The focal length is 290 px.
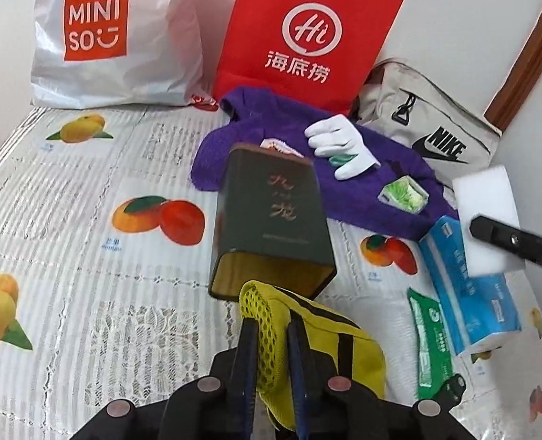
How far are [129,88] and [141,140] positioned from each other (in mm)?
78

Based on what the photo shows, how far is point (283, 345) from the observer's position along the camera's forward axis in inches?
4.10

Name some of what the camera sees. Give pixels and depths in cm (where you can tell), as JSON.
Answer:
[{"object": "dark green tin", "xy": [272, 227], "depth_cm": 18.9}, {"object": "red paper bag", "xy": [305, 32], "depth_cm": 35.4}, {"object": "fruit-print tablecloth", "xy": [62, 232], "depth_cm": 20.0}, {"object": "white Miniso bag", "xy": [109, 32], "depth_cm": 23.9}, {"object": "yellow mesh pouch", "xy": [324, 342]}]

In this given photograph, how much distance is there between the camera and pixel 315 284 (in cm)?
20.0

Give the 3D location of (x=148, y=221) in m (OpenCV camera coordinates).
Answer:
(-0.105, -0.001, 0.236)

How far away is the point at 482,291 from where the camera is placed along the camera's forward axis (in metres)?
0.236

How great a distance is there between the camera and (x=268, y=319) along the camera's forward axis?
112 millimetres

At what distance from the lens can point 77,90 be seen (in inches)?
11.63

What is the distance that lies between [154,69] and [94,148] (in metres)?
0.121

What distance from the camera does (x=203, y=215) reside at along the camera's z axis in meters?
0.261

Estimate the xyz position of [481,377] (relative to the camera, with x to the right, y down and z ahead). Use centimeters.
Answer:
(23.4, 16.5, 22.5)

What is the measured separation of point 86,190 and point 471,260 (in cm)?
33.4

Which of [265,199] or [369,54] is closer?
[265,199]

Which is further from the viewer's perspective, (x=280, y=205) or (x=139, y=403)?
(x=280, y=205)

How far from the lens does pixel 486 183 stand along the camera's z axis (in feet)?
0.597

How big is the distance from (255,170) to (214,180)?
6.9 centimetres

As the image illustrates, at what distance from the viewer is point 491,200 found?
0.178 m
